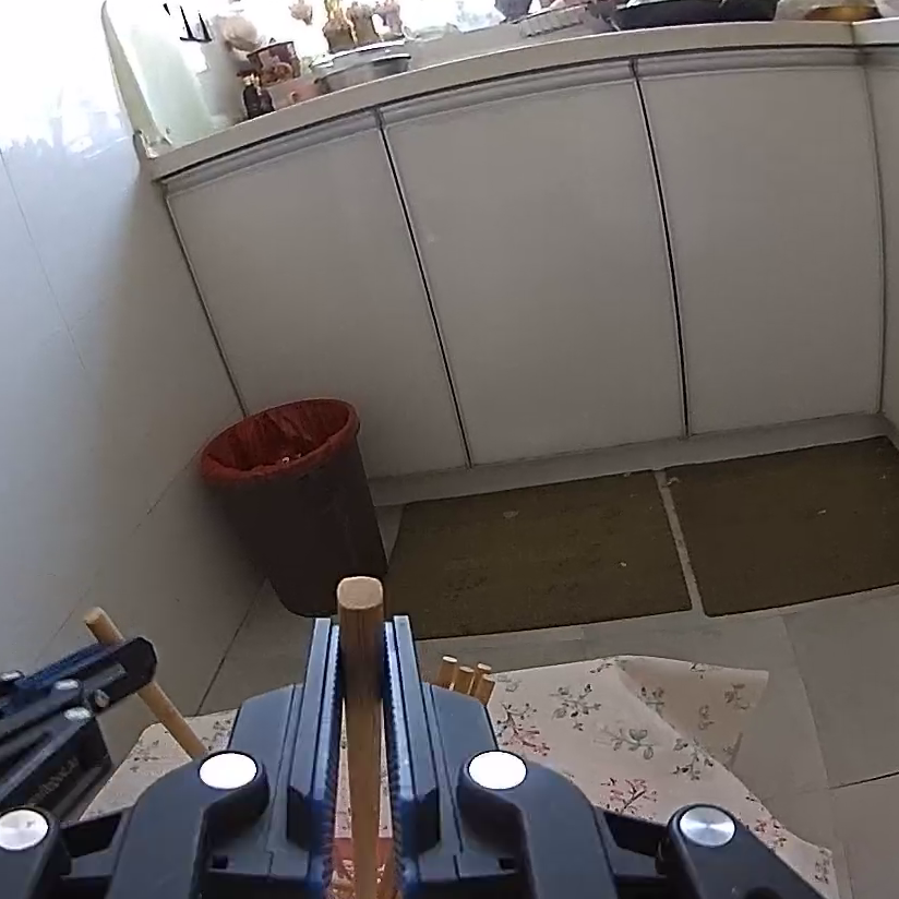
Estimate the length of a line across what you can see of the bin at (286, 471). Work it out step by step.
True size ≈ 23.1 cm
Edge pixels: (242, 543), (363, 470)
Apparent size = √((363 − 242)² + (543 − 470)²) = 141 px
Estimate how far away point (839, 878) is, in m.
0.476
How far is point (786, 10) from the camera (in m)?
0.813
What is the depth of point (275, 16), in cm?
134.9
